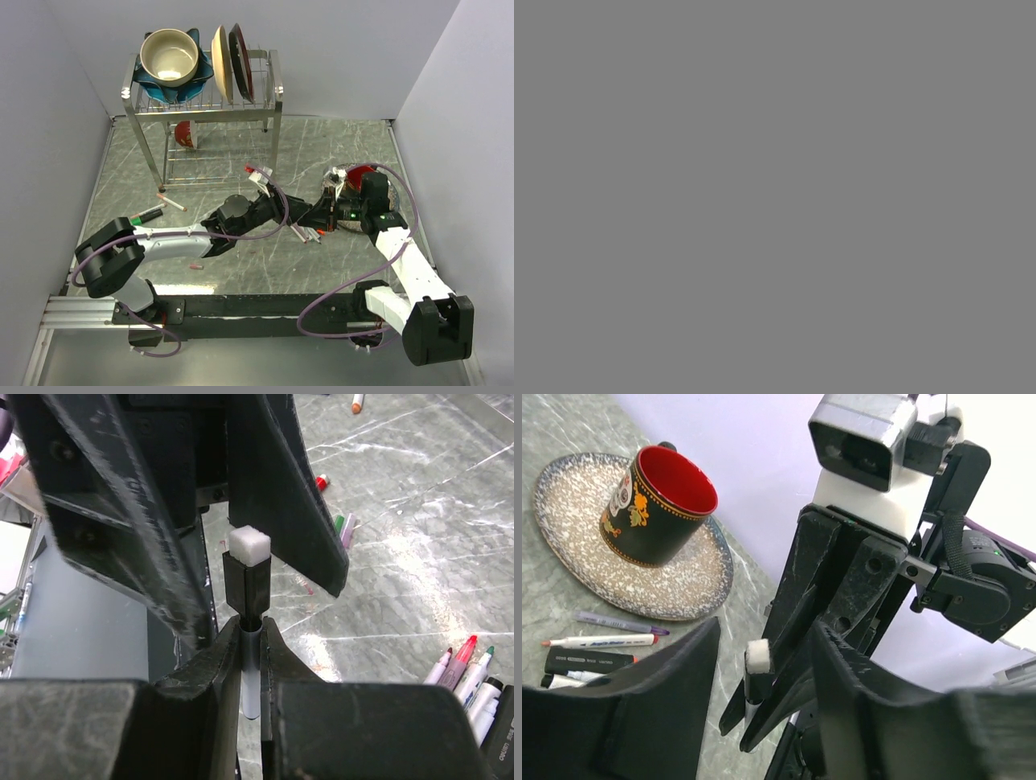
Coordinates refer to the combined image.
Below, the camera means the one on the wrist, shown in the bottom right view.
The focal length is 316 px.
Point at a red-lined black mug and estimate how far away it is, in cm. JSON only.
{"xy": [655, 506], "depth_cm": 33.5}
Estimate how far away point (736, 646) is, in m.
0.457
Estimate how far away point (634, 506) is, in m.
0.342
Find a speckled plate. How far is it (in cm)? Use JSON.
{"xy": [570, 567], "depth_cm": 31.9}
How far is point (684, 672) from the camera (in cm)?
9.4
